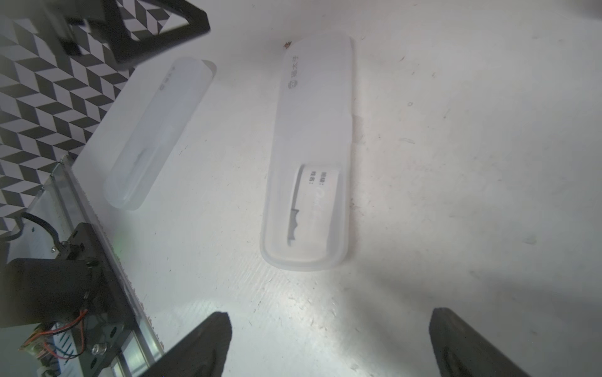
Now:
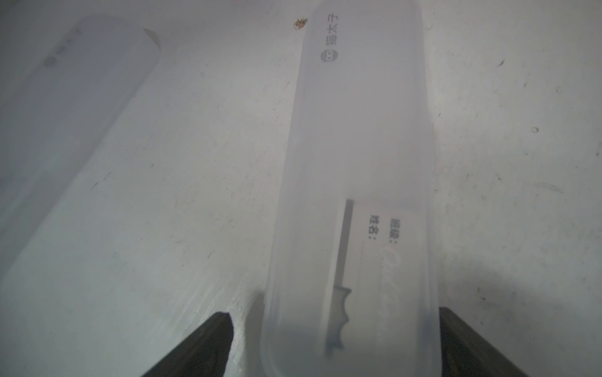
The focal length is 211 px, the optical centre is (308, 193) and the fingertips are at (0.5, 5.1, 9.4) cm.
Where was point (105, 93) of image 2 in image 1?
[184, 102]
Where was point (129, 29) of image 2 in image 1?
[198, 63]
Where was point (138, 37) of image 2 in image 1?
[202, 68]
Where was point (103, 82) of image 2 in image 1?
[183, 96]
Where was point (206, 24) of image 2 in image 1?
[238, 53]
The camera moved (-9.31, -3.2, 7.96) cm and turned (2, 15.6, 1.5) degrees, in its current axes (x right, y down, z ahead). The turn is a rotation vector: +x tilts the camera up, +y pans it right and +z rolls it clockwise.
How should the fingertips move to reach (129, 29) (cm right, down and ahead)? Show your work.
Match in image 1: (198, 63)
Lens distortion: small, but non-square pixels can throw off triangulation
Depth ≈ 18.1 cm
Right of the camera ≈ -15.4 cm
Down from the camera ≈ -13.2 cm
From the fingertips = (right, down, depth) - fingertips = (-15.4, -13.2, 18.1) - (0.5, 5.1, 9.4) = (-15.9, -18.3, 8.7) cm
Would closing now pinch that exact spot? no
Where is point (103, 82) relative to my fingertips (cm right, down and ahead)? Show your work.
Match in image 1: (183, 96)
Lens distortion: small, but non-square pixels can throw off triangulation
Depth ≈ 16.8 cm
Right of the camera ≈ -16.4 cm
Down from the camera ≈ -8.2 cm
From the fingertips = (right, down, depth) - fingertips = (-16.4, -8.2, 16.8) - (0.5, 5.1, 9.4) = (-16.9, -13.3, 7.4) cm
Would closing now pinch that exact spot? no
